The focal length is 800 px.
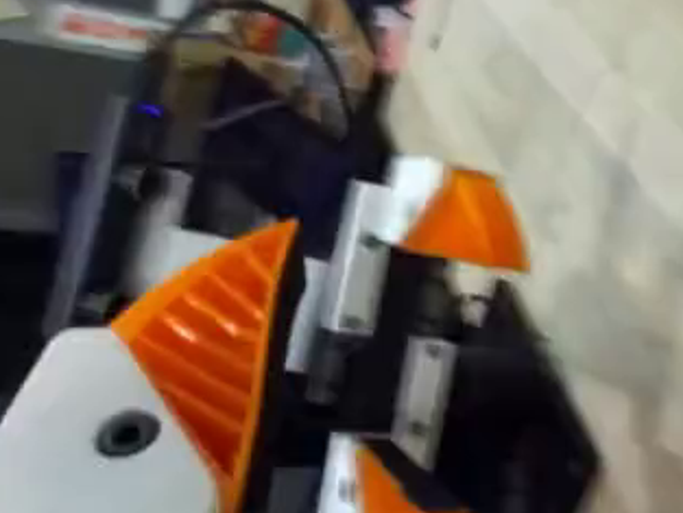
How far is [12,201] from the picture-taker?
233.9 centimetres

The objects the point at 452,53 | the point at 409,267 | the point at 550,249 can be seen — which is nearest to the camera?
the point at 409,267

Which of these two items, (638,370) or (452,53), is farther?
(452,53)

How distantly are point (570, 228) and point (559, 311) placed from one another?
0.200ft

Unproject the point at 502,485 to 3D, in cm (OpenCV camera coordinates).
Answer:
(12.2, 17.4, 60.1)

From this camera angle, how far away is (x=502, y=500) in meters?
0.60

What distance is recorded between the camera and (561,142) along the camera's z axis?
1.882 ft

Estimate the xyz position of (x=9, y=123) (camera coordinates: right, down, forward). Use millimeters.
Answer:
(-861, -357, 2294)

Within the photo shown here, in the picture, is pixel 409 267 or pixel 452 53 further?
pixel 452 53

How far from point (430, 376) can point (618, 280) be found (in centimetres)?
15.8

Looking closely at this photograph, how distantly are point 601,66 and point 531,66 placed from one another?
110mm

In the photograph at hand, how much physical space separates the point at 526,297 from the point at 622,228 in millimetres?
140

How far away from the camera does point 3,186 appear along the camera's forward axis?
2326mm

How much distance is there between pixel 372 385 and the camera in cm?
41.0

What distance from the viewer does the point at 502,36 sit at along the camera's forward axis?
68.2 cm

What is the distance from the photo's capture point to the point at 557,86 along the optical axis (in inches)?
23.04

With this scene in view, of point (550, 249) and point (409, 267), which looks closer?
point (409, 267)

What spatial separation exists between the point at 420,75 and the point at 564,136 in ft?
1.17

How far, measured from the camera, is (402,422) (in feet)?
1.36

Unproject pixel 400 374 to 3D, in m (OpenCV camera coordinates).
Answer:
(0.031, 0.060, 0.412)

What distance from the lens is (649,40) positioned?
0.47 m

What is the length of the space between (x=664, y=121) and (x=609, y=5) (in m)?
0.11

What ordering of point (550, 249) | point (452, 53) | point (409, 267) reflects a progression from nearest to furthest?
point (409, 267) → point (550, 249) → point (452, 53)
